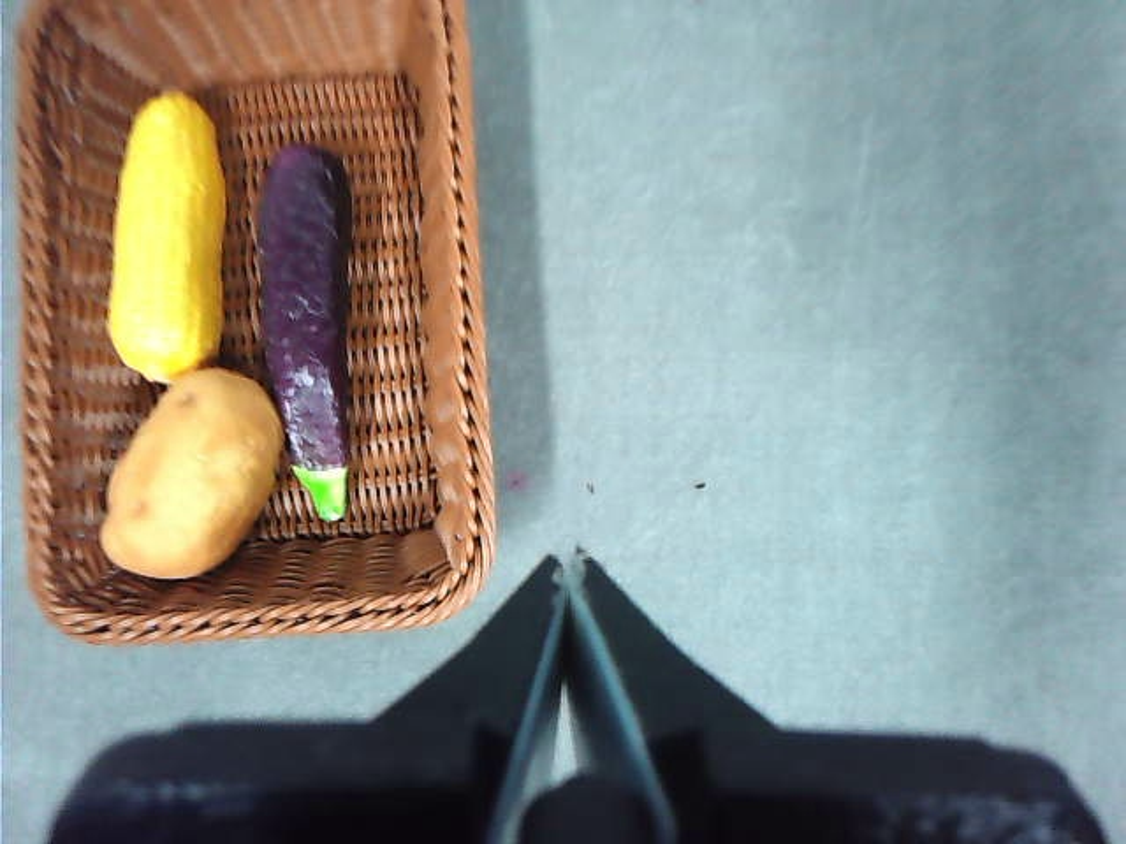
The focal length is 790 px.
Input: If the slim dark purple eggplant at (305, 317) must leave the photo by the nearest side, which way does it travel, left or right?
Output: Left
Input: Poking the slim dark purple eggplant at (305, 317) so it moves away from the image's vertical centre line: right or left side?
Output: Right
